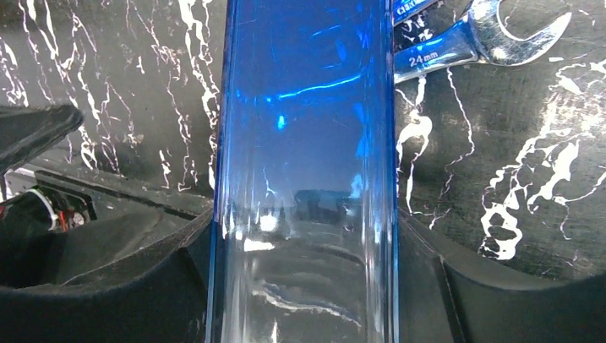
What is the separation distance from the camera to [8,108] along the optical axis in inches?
6.70

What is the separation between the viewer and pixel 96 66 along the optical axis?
1.240 feet

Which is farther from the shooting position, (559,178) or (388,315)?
(559,178)

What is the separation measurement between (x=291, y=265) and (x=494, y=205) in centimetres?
18.3

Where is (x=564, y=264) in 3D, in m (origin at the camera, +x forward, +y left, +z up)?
(0.238, -0.173, -0.062)

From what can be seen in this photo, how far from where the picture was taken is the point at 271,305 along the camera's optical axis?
0.117 metres

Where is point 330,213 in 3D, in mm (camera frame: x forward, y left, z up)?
(120, -9, -14)

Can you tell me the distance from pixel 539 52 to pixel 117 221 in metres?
0.277

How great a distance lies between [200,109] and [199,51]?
5.2 centimetres

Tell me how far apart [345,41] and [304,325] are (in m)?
0.094

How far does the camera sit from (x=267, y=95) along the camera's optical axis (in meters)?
0.123

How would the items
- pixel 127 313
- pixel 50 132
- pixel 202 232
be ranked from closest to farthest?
1. pixel 127 313
2. pixel 202 232
3. pixel 50 132

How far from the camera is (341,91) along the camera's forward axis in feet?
0.400

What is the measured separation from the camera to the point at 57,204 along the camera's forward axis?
530 millimetres

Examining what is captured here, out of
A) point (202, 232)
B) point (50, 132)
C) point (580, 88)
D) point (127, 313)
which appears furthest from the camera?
point (580, 88)

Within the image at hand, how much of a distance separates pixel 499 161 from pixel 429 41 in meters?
0.088

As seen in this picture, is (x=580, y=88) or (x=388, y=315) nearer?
(x=388, y=315)

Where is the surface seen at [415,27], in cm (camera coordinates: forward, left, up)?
(22.1, -6.9, 8.9)

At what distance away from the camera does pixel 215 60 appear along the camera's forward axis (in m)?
0.304

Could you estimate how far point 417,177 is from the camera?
261 mm

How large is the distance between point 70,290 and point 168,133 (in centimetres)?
32.5

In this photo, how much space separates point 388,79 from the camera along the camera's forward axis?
4.81 inches

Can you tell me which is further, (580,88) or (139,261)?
(580,88)
